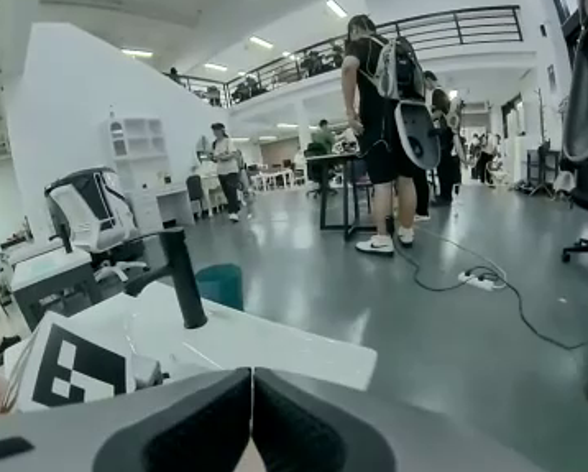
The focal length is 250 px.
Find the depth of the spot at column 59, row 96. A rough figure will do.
about 217 centimeters
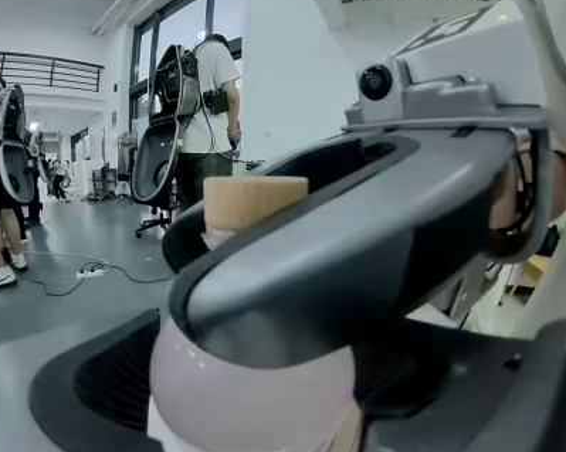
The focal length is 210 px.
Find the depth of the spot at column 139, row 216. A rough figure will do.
about 300 centimeters
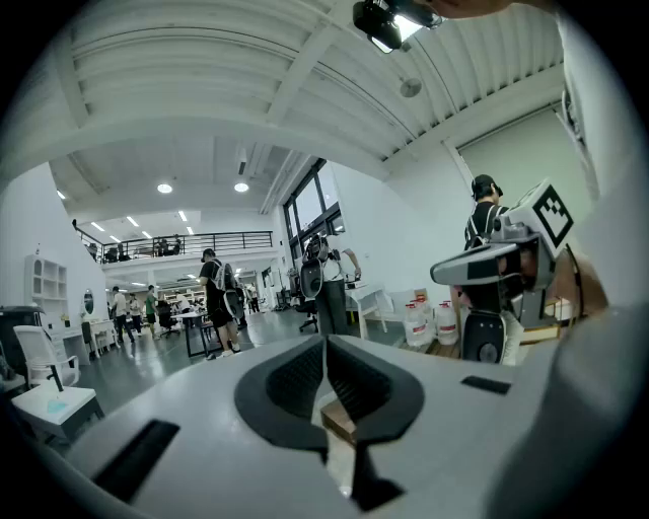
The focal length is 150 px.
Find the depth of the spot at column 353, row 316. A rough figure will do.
about 317 centimeters
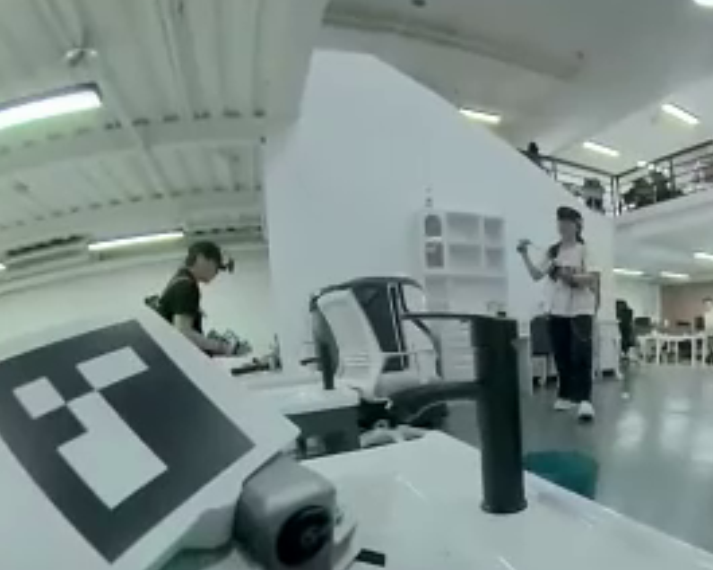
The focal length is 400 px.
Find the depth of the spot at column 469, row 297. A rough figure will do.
about 429 centimeters
